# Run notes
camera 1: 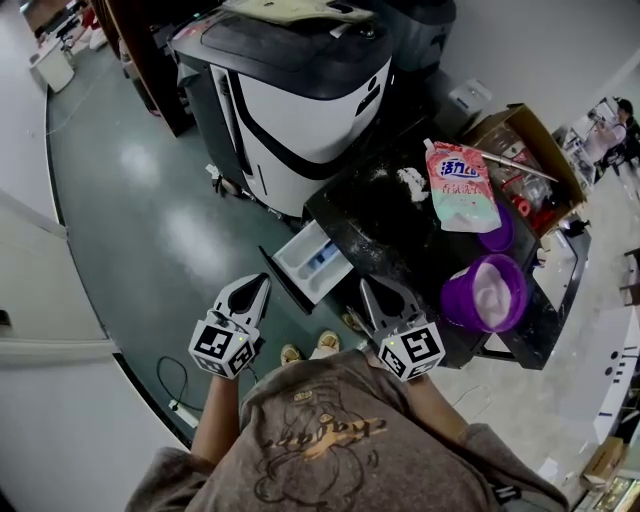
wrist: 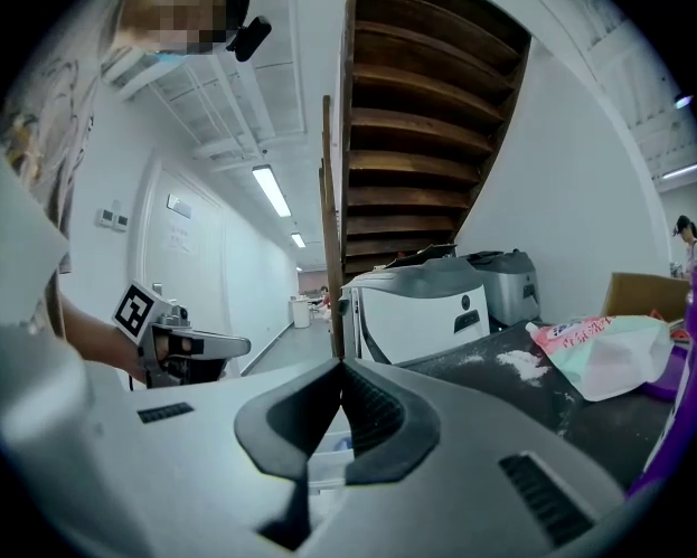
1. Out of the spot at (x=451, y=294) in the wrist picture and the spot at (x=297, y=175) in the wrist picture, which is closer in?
The spot at (x=451, y=294) in the wrist picture.
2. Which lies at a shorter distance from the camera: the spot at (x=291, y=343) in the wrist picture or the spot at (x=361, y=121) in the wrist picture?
The spot at (x=361, y=121) in the wrist picture.
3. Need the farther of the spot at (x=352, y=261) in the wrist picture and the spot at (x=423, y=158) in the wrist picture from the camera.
The spot at (x=352, y=261) in the wrist picture.
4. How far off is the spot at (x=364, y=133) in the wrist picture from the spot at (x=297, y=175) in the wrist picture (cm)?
~153.2 cm.
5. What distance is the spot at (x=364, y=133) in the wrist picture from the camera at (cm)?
~83.3 cm.
